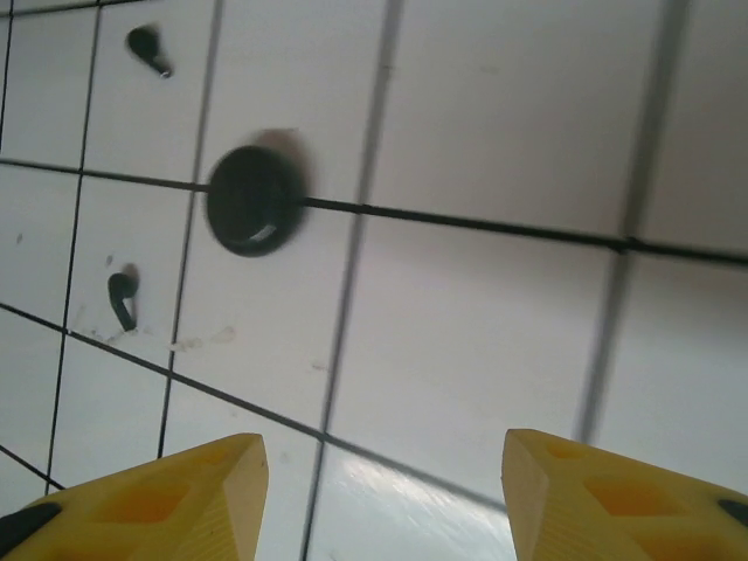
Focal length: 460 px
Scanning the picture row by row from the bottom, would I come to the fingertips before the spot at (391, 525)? No.
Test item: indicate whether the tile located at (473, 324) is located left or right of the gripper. To bring the tool in line with the tile located at (473, 324), nudge it right.
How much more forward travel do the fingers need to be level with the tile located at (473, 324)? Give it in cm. The along-axis distance from the fingertips to the tile located at (473, 324) works out to 7.9 cm.
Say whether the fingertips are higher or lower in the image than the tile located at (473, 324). In the image, the fingertips appear lower than the tile located at (473, 324).
